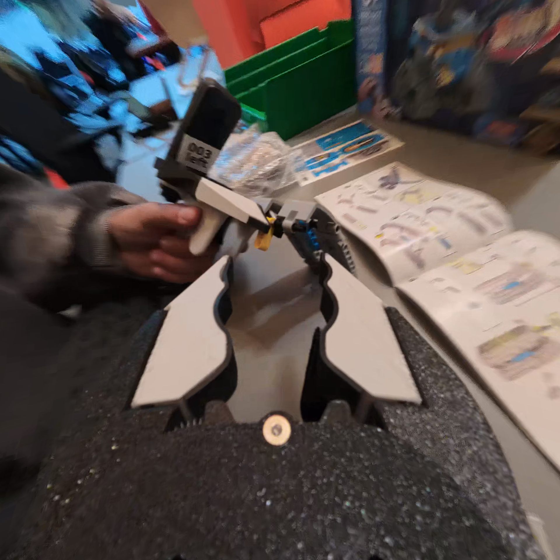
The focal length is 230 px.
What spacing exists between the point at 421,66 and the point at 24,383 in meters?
0.60

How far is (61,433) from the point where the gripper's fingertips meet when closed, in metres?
0.23

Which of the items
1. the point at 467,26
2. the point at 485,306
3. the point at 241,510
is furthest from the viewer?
the point at 467,26

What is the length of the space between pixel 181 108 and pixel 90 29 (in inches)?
99.54

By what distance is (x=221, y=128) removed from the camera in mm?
241

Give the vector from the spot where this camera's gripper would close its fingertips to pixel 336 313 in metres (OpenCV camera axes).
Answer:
(0.022, 0.028, -0.063)

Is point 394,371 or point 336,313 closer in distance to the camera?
point 394,371

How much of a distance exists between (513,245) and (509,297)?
2.26 inches

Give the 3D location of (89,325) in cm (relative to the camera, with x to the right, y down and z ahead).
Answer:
(-21.3, 5.0, 26.3)

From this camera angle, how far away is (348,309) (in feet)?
0.30

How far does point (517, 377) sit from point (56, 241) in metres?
0.41

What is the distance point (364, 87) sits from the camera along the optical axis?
41.8cm

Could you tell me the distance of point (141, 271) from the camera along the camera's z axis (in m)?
0.25

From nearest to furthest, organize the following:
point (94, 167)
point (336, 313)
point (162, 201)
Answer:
1. point (336, 313)
2. point (162, 201)
3. point (94, 167)

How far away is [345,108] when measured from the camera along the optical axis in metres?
0.48

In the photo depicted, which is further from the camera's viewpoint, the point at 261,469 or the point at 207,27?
the point at 207,27

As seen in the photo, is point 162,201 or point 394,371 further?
point 162,201

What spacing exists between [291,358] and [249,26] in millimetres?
685

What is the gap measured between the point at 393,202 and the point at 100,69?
4428 millimetres

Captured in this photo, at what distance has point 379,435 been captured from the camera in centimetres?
5.1

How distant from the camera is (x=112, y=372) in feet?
0.22

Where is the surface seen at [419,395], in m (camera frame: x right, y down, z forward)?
(0.037, 0.030, 0.062)

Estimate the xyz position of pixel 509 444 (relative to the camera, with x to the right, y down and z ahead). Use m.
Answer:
(0.145, 0.104, 0.148)

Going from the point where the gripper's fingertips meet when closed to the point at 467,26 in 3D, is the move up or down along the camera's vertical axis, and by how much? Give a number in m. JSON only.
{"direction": "up", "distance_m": 0.270}

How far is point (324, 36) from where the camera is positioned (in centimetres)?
54.9

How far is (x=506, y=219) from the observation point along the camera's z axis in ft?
0.75

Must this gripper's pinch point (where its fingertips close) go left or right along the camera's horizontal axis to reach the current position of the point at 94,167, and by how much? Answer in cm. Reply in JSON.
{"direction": "left", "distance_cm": 69.8}
